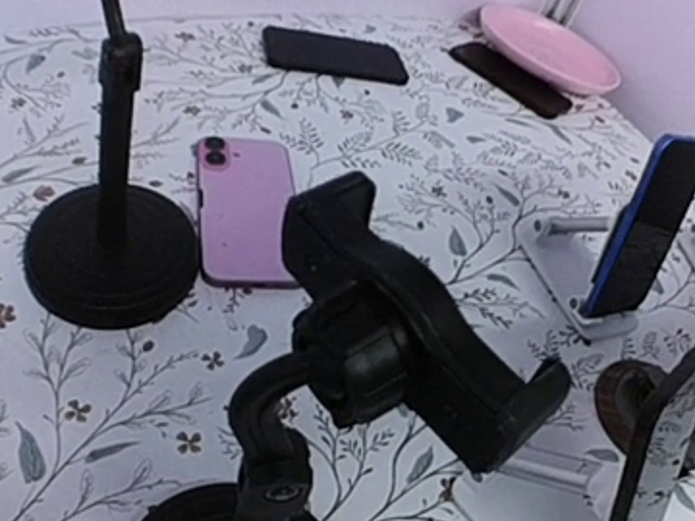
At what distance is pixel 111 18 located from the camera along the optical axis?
0.294 m

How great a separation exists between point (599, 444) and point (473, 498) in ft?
0.355

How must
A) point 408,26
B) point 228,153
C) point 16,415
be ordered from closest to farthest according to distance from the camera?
point 16,415, point 228,153, point 408,26

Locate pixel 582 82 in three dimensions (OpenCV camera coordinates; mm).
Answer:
(267, -212, 715)

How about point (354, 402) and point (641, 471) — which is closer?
point (354, 402)

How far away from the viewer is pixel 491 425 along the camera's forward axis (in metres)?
0.128

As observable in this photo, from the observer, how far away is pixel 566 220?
0.510 metres

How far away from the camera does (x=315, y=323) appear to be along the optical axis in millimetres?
136

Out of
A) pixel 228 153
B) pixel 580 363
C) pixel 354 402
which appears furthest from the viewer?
pixel 228 153

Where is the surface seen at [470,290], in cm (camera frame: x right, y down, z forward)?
(8.8, 2.1, 46.6)

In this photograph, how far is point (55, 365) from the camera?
0.338 meters

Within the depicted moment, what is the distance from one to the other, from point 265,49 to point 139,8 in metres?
0.134

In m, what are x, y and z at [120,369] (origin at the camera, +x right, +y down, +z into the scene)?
(-0.127, 0.058, 0.349)

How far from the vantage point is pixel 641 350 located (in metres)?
0.472

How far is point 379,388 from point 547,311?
0.367 meters

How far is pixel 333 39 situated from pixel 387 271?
0.572m

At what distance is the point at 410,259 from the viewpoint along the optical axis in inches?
5.50

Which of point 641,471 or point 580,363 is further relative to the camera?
point 580,363

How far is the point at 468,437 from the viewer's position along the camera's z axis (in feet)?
0.441

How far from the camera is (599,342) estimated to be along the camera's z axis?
18.31 inches

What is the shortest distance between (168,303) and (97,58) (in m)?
0.288

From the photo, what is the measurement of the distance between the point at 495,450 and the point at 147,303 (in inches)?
11.07

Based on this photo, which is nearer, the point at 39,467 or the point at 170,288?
the point at 39,467
